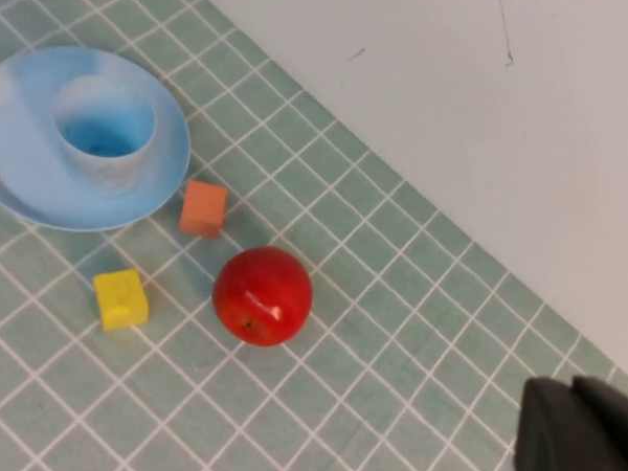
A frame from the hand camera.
Prompt: What's the z-distance of the plate at 24,166 from the camera in centimetres?
Response: About 54.1 cm.

Prompt: What's the z-distance of the apple at 262,294 from the camera in centimetres?
Response: About 49.5 cm.

Prompt: What's the z-distance of the cup at 106,128 from the camera in centimetres?
Response: About 56.0 cm.

Prompt: What's the z-distance of the spot at pixel 608,305 from the camera in centimetres?
Response: About 59.4 cm.

Prompt: What's the z-distance of the spot at pixel 255,63 from the camera in centimetres?
Response: About 66.4 cm.

Prompt: What's the z-distance of the spot at pixel 119,464 from the camera in centimetres?
Response: About 48.4 cm.

Prompt: Checking: how far is the spot at pixel 625,4 from my camera right now in centimetres?
Response: Depth: 40.5 cm.

Prompt: What's the range from the camera to the spot at pixel 176,74 in centimetres?
Response: Close to 63.0 cm.

